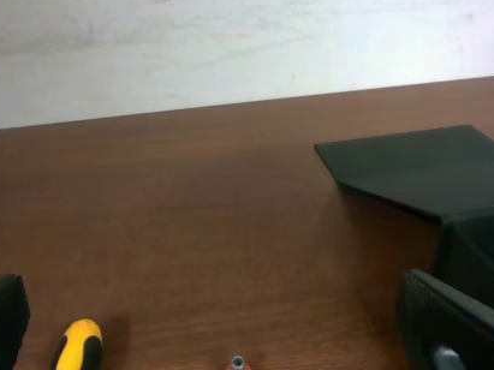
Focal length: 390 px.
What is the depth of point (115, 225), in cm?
39.1
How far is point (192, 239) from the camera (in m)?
0.363
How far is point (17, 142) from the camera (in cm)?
58.2
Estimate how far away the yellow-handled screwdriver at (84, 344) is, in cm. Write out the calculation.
Actual size ≈ 2.5 cm
Opposite edges: (60, 344), (101, 344)
Apparent size = 101 - 60 = 41 px
Depth = focal length * actual size / apparent size = 390 * 2.5 / 41 = 23.8 cm
